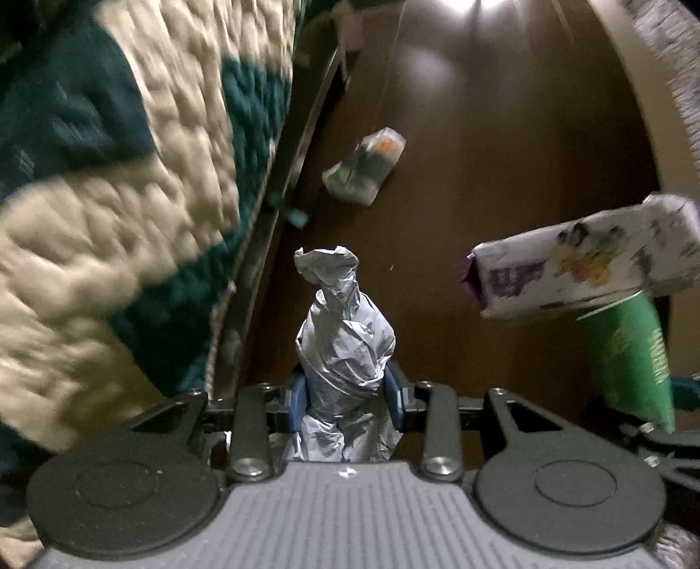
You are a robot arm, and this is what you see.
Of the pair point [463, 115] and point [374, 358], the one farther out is point [463, 115].
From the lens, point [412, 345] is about 39.1 cm away.
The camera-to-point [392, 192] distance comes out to 41.9 cm.
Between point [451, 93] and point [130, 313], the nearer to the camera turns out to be point [130, 313].
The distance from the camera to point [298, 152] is 33.5 cm.
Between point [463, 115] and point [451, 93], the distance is 4.7 cm.
